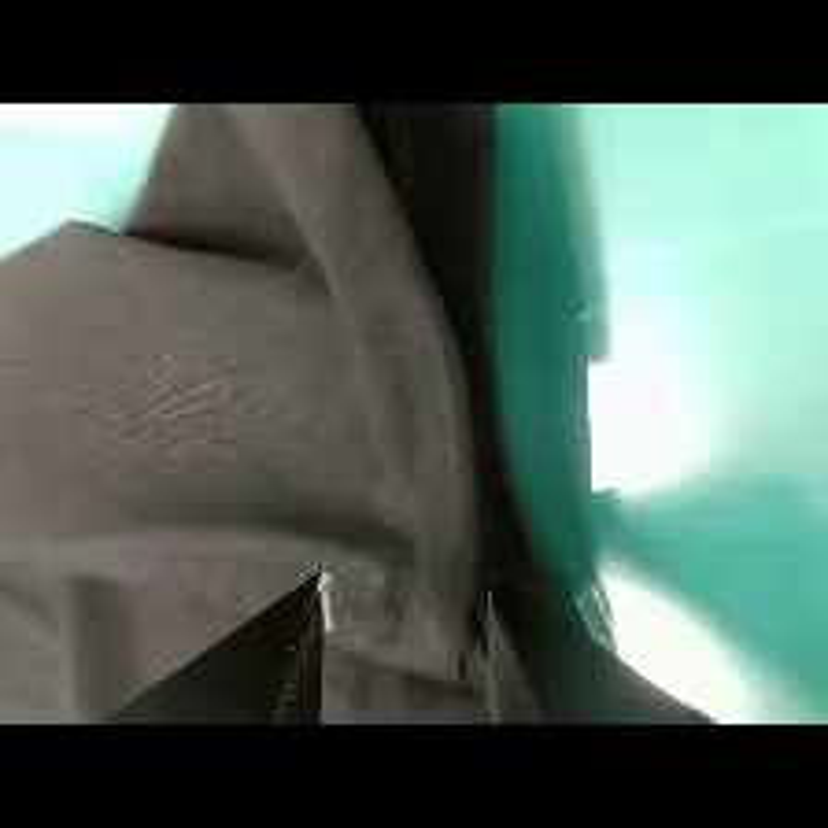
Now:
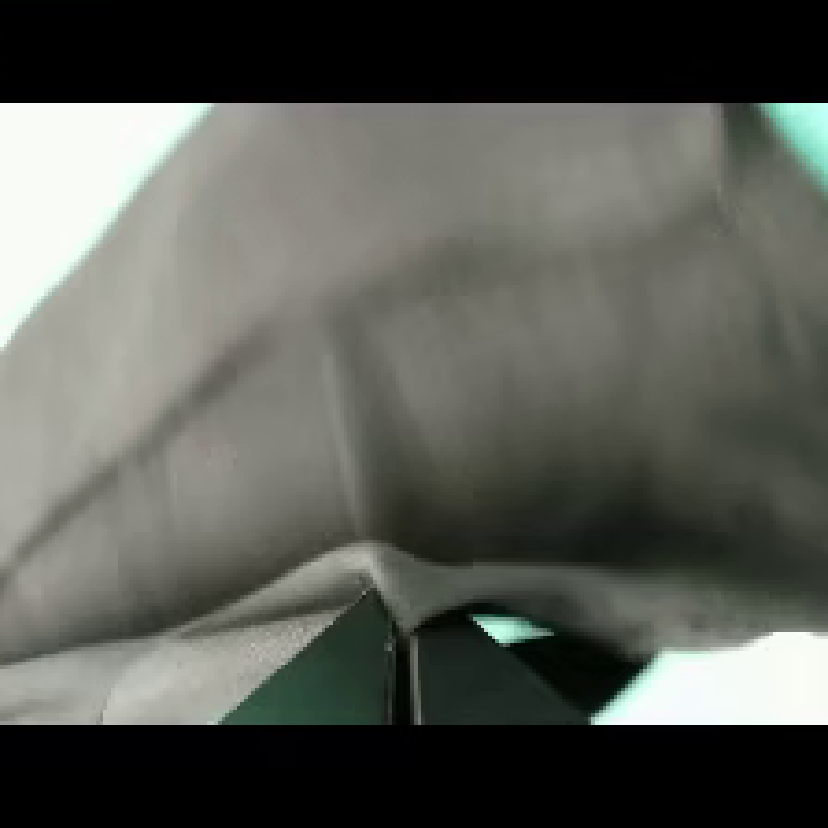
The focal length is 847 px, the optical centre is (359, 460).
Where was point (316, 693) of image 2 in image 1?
on the gripper
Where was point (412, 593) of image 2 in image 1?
on the gripper
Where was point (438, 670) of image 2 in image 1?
on the gripper
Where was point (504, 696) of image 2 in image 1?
on the gripper
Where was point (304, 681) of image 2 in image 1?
on the gripper
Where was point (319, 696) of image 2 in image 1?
on the gripper
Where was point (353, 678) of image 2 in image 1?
on the gripper
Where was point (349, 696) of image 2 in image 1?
on the gripper
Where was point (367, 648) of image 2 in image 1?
on the gripper
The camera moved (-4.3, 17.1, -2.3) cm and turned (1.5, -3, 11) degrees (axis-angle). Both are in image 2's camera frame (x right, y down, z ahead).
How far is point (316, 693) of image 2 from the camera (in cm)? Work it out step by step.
Same point in image 1: it moves with the camera, so can't triangulate
Estimated depth ≈ 11.4 cm
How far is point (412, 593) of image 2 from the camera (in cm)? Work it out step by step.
Same point in image 1: it moves with the camera, so can't triangulate
Estimated depth ≈ 15.0 cm
